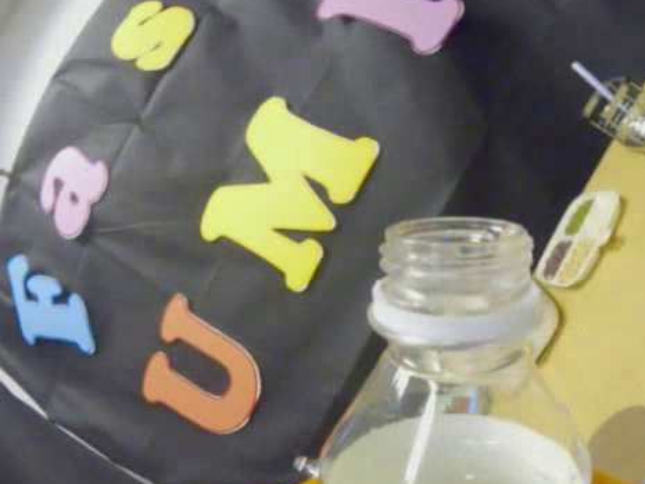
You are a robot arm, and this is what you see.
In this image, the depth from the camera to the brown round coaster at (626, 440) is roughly 261 mm.
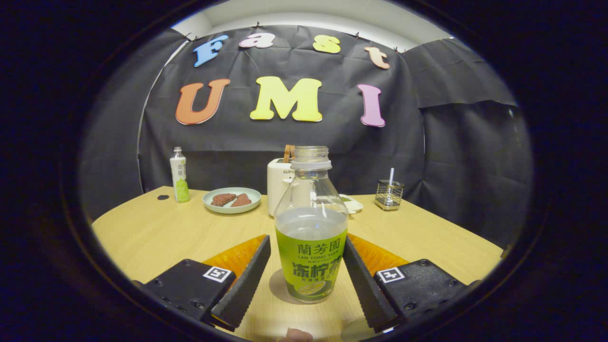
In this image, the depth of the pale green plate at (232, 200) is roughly 507 mm.
